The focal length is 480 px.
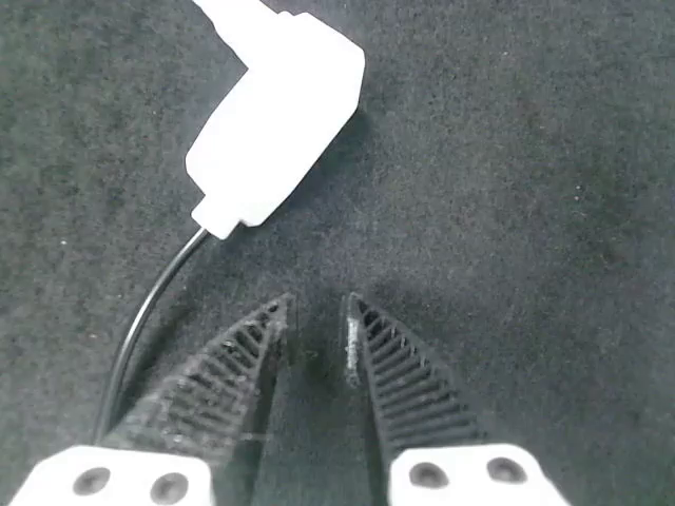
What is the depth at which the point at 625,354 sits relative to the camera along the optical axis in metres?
0.14

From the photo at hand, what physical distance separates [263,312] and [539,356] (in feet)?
0.26

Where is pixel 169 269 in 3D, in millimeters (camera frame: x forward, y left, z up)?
(122, 41, -6)

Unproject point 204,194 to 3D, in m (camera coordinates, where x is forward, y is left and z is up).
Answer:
(0.130, 0.035, 0.014)

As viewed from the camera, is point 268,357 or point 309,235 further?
point 309,235

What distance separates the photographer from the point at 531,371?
0.14 metres

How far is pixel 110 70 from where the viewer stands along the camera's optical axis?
13.2 cm

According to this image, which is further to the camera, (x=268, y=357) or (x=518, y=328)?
(x=518, y=328)

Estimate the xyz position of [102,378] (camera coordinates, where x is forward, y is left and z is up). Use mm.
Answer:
(124, 59, -34)

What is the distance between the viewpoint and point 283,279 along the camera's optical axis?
0.13 metres

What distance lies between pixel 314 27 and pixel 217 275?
0.07 meters

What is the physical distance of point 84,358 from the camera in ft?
0.41

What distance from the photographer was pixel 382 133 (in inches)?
5.40

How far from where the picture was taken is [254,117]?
0.355 feet

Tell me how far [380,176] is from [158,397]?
3.18 inches

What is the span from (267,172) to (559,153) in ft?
0.29

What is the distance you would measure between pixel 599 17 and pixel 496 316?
97 mm

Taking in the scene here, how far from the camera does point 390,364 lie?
10.1cm

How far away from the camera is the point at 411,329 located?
0.433 feet

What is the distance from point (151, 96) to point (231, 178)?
0.04 metres
